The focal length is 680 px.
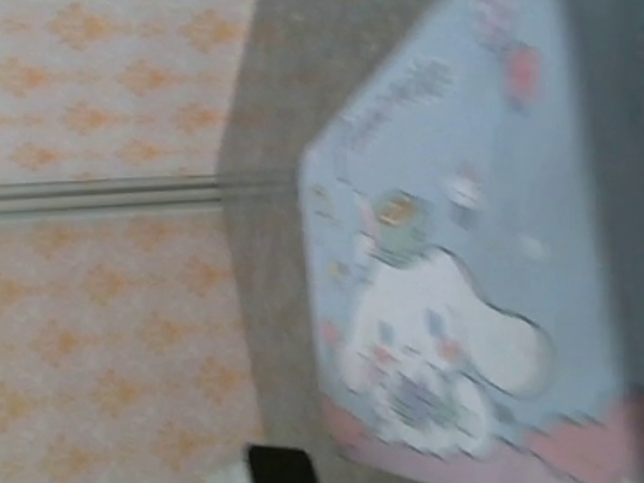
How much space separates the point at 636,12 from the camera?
0.15m

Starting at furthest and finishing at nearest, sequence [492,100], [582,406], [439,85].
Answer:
[439,85] > [492,100] > [582,406]

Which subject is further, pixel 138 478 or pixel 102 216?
pixel 102 216

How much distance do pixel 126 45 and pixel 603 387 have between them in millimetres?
637

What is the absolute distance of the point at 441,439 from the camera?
197 mm

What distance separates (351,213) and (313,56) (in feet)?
0.92

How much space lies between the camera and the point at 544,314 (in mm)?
147

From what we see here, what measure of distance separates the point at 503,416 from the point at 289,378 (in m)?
0.47

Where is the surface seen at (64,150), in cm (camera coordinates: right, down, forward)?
(-30.8, -10.8, 80.1)

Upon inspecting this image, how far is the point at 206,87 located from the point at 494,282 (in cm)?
63.9

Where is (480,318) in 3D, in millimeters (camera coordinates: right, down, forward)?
(40, 20, 171)

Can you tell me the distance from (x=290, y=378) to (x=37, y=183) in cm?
45.0

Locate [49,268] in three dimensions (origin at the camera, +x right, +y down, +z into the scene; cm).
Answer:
(-34.3, 3.4, 83.4)

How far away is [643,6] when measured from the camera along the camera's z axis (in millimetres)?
149

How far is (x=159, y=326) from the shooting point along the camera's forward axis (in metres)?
0.84

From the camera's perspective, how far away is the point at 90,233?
869mm

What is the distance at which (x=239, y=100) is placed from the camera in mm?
724

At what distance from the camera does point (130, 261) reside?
0.87 meters

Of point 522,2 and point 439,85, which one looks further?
point 439,85

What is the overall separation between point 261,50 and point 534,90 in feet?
1.68

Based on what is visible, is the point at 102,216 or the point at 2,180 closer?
the point at 2,180

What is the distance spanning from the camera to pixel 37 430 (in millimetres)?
745

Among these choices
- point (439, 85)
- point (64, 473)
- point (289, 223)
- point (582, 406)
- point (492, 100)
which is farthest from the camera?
point (64, 473)
